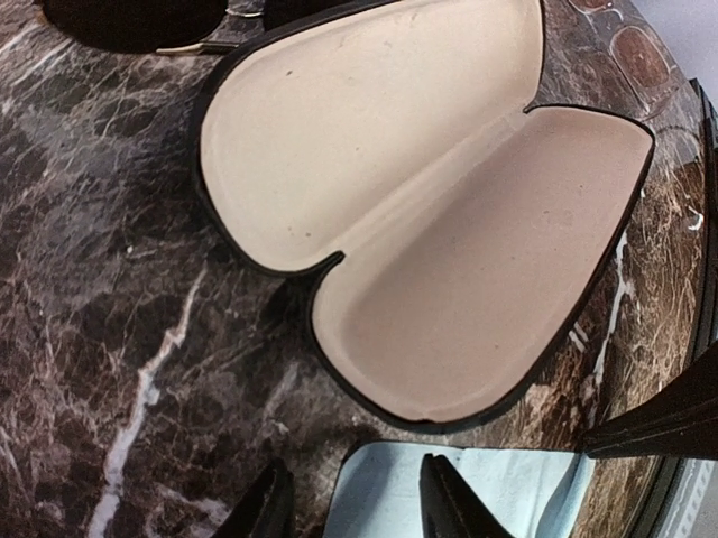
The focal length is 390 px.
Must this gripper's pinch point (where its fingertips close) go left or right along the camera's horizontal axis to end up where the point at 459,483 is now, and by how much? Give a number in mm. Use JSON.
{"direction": "right", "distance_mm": 22}

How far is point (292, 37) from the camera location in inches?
2.56

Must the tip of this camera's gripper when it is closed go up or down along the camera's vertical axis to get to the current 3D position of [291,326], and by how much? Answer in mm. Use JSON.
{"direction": "up", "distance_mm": 39}

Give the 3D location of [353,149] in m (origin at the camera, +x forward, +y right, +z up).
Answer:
(0.103, 0.001, 0.033)

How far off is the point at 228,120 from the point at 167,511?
0.099 metres

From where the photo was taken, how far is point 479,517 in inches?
2.40

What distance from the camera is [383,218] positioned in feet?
0.365

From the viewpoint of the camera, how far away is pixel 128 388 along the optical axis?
8.6cm

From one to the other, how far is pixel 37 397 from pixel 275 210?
8.3cm

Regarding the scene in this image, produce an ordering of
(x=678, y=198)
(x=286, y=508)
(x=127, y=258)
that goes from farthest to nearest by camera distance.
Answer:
(x=678, y=198)
(x=127, y=258)
(x=286, y=508)

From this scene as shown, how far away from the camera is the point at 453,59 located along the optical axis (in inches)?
4.39

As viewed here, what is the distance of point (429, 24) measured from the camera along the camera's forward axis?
9.8 cm

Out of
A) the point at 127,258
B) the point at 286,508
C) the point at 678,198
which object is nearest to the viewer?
the point at 286,508

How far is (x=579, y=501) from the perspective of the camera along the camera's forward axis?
130 mm

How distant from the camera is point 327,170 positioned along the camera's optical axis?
0.099 m

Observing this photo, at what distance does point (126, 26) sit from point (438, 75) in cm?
10.8

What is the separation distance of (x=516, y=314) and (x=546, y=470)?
0.095m

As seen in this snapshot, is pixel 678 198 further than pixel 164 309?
Yes

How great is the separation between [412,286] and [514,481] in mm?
90

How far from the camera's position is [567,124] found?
0.137 meters

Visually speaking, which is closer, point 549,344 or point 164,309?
point 549,344

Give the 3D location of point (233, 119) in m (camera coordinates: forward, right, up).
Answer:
(0.069, -0.022, 0.029)

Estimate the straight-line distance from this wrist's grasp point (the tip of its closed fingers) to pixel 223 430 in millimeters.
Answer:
38

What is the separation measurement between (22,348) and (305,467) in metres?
0.086

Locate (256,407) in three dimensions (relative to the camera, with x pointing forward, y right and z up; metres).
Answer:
(0.097, -0.025, -0.037)

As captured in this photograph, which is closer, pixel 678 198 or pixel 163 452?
pixel 163 452

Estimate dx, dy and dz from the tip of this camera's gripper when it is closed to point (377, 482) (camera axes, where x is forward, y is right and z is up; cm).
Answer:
(1.2, 0.6, -1.0)
